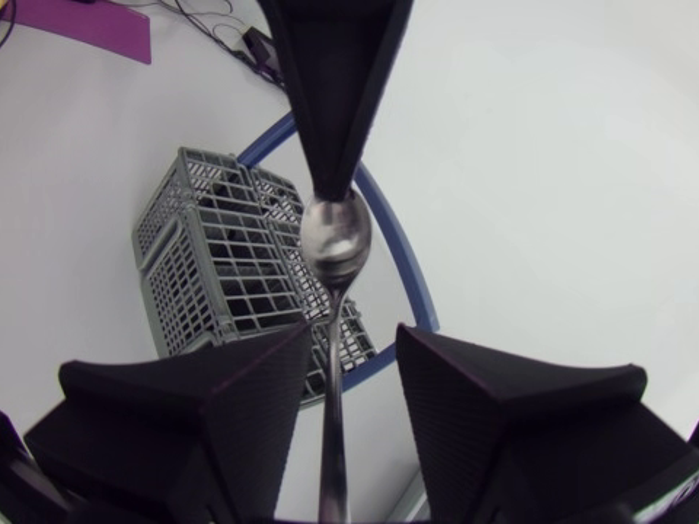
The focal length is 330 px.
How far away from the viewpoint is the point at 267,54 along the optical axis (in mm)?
860

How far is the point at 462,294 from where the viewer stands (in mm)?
737

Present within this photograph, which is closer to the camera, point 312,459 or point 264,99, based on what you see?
point 312,459

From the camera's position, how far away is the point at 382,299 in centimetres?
66.5

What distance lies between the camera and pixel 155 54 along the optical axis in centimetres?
46.8

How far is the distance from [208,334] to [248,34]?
1126 millimetres

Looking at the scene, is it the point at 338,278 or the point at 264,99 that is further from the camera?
the point at 264,99

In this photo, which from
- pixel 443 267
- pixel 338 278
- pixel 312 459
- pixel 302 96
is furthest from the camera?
pixel 443 267

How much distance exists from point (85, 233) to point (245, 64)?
2.611 ft

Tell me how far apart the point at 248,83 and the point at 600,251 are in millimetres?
944

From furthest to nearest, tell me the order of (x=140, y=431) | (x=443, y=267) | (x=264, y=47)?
(x=264, y=47)
(x=443, y=267)
(x=140, y=431)

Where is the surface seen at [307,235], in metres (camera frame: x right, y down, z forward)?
(-0.015, -0.010, 0.122)

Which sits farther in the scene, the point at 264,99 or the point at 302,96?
the point at 264,99

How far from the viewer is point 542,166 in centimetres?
63.6

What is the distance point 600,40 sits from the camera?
1.686 ft

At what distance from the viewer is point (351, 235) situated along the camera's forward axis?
4.70 inches

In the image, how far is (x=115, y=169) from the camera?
0.990ft

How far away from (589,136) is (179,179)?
2.600 ft

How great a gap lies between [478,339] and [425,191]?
0.379 metres

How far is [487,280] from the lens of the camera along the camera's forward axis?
2.324ft

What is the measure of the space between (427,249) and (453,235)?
7.4 cm

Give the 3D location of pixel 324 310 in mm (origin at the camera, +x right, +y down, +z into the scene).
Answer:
(-21, 41, 275)

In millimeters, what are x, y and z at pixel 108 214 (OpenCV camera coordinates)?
(-248, -45, 272)
